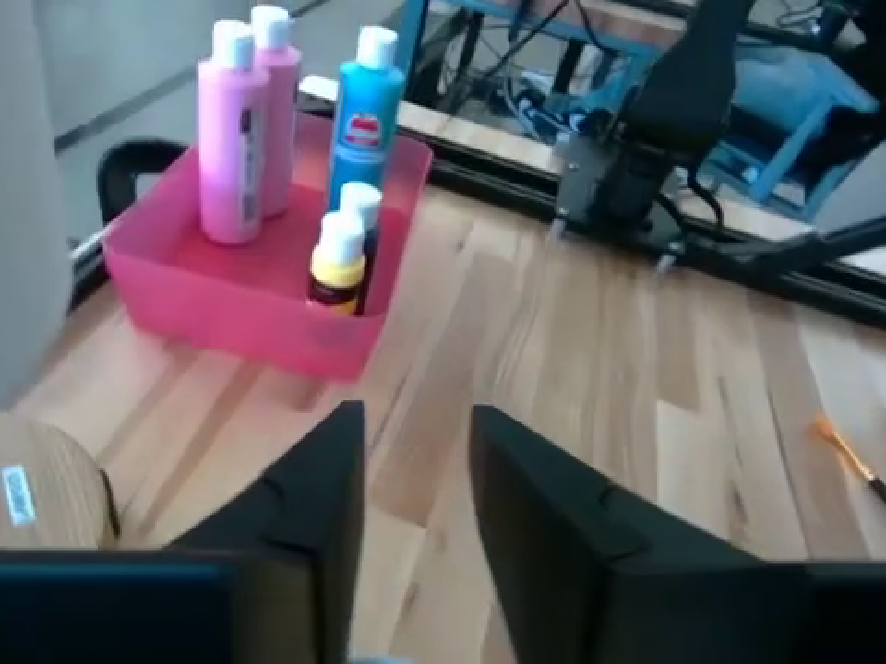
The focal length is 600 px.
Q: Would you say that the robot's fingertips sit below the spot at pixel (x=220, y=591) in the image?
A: no
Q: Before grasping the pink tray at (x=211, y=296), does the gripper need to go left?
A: yes
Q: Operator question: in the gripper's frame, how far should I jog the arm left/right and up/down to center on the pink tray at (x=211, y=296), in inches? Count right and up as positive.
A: -4.2, -1.8
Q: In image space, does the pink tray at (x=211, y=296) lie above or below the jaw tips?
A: above
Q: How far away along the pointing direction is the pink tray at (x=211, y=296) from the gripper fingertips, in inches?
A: 10.1
